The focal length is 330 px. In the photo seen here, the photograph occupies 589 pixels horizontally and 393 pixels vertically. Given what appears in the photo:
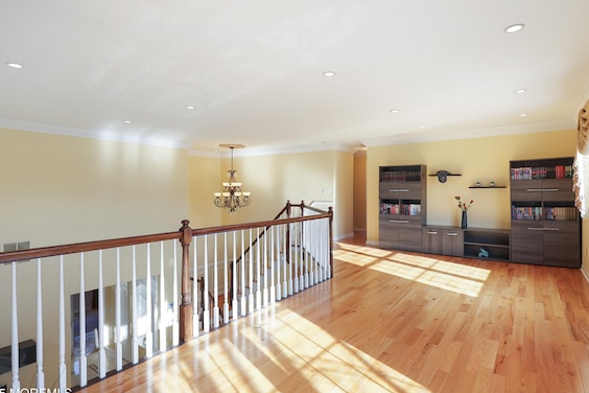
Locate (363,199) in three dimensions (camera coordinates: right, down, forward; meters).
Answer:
(2.11, 0.07, 9.86)

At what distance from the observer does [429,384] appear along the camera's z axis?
2231 mm

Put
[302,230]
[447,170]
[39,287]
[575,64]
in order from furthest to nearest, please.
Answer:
[447,170] → [302,230] → [575,64] → [39,287]

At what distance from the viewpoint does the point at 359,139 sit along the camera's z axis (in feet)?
24.7

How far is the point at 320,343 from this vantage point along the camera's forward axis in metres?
2.84

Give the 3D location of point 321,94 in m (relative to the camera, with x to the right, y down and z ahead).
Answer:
(0.32, -1.23, 3.92)

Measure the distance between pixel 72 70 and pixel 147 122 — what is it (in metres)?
2.36

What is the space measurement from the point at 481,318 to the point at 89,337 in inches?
314

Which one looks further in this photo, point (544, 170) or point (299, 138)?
point (299, 138)

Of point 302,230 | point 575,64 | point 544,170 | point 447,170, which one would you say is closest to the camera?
point 575,64

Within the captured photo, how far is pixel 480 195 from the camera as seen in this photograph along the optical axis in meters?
6.27

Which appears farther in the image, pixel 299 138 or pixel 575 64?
pixel 299 138

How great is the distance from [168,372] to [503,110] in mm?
5226

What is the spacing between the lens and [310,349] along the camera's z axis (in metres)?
2.73

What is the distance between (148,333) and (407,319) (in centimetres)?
243

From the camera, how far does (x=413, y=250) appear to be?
6.71 m

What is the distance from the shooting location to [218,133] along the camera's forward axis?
6.54 m

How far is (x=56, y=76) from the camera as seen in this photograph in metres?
3.31

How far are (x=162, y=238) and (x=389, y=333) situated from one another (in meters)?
2.18

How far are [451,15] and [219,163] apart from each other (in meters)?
8.49

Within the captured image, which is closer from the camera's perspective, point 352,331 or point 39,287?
point 39,287

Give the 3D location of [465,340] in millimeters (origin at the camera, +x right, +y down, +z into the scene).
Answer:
(1501, 1258, 2866)

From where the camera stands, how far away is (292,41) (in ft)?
8.33
